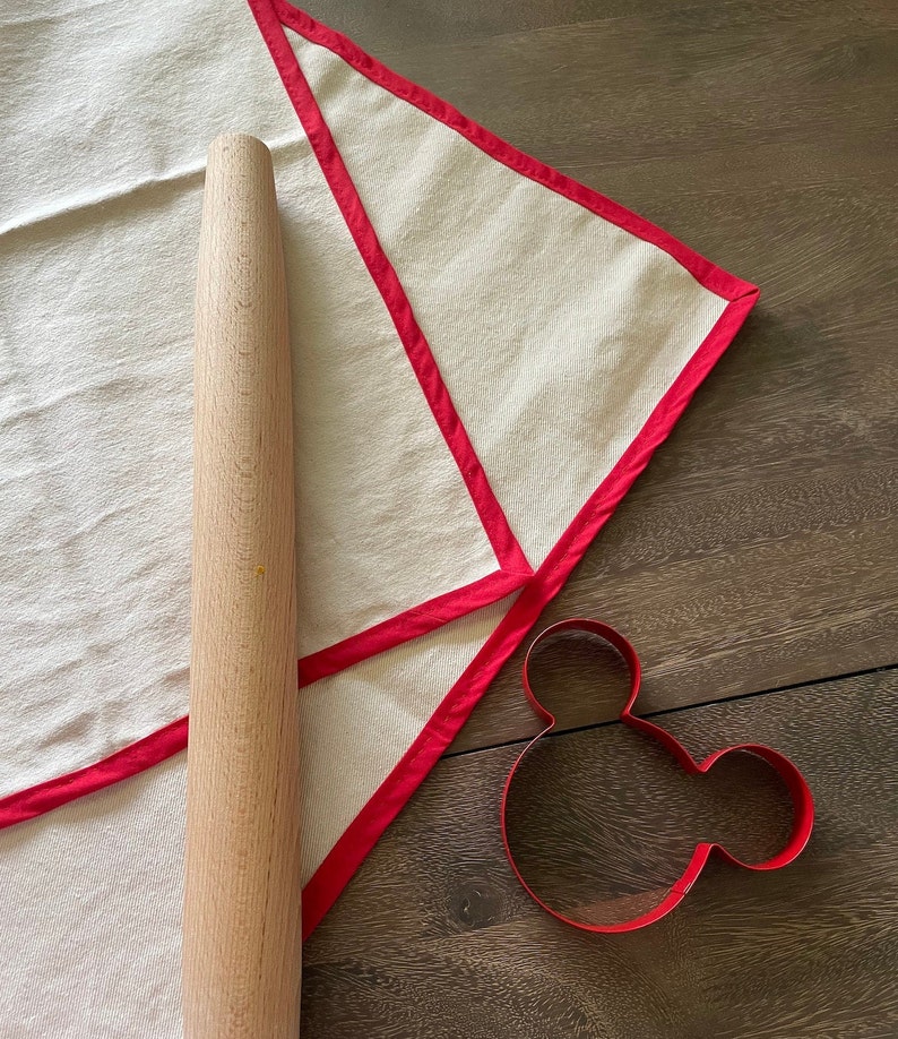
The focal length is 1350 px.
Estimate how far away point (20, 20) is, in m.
0.486
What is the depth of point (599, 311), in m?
0.461
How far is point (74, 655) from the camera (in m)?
0.415
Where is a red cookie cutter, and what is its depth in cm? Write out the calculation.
Position in the image: (687, 765)
Opposite edges: (524, 661), (779, 867)
Size in pixels = √((779 - 524)² + (867 - 661)²) = 328 px
Actual size ≈ 10.0 cm
Depth = focal length · actual size / size in pixels = 1350 · 10.0 / 328 = 41.2 cm
